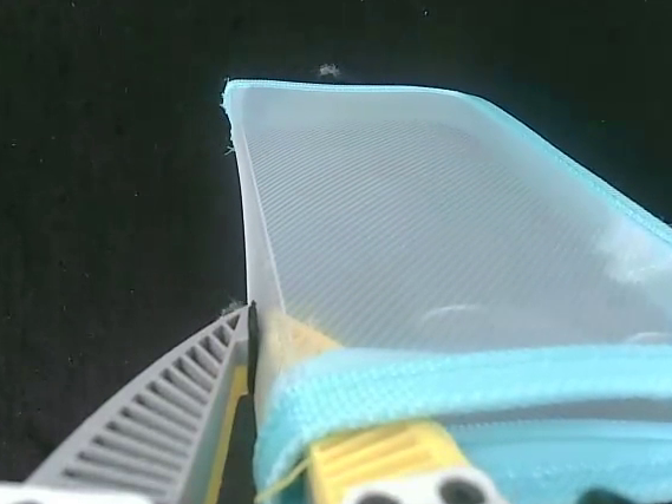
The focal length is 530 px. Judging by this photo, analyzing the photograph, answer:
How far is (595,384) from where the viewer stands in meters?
0.101

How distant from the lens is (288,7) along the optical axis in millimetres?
325

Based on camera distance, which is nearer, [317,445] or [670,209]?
[317,445]

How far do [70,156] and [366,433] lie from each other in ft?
0.950

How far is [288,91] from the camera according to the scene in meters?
0.286

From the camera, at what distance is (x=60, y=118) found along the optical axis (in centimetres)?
31.4

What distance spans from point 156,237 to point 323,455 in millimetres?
245

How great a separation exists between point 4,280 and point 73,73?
5.06 inches

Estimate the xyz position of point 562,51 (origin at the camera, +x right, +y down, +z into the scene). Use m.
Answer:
(0.133, -0.118, 0.319)

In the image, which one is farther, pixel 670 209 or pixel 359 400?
pixel 670 209

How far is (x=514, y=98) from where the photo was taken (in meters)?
0.314

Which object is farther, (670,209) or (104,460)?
(670,209)

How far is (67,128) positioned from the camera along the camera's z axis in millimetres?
313

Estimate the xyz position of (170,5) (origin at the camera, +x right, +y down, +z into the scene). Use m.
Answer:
(-0.101, -0.151, 0.326)

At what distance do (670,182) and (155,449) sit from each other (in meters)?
0.318

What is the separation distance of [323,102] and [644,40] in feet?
0.649

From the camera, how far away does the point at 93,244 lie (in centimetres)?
30.3

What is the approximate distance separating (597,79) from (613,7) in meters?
0.047

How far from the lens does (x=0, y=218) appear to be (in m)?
0.305

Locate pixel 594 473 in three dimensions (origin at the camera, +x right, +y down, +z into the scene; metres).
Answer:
(0.052, 0.045, 0.109)

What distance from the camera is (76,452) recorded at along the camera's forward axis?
0.082m
